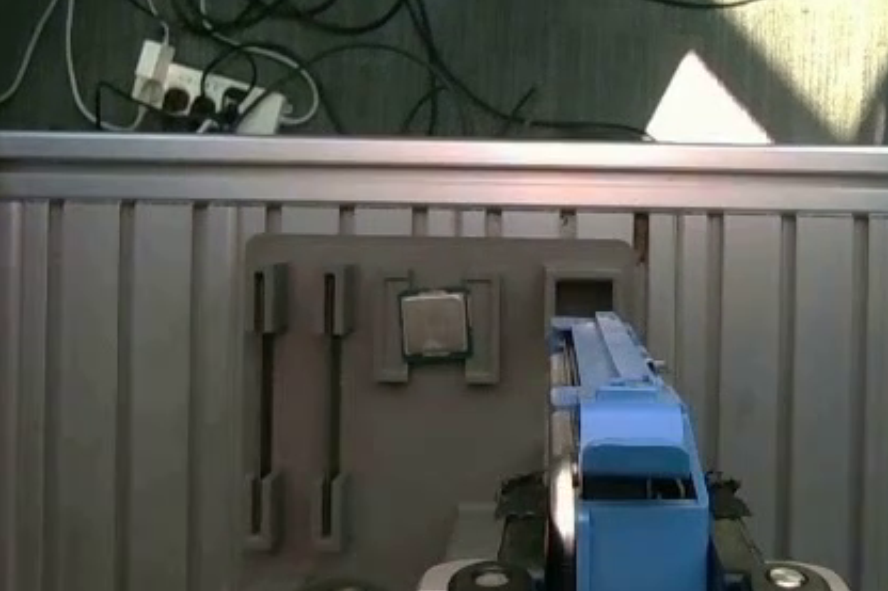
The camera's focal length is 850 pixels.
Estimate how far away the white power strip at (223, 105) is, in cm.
123.1
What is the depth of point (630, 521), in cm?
12.9
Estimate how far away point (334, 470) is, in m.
0.442
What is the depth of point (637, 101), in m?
1.287
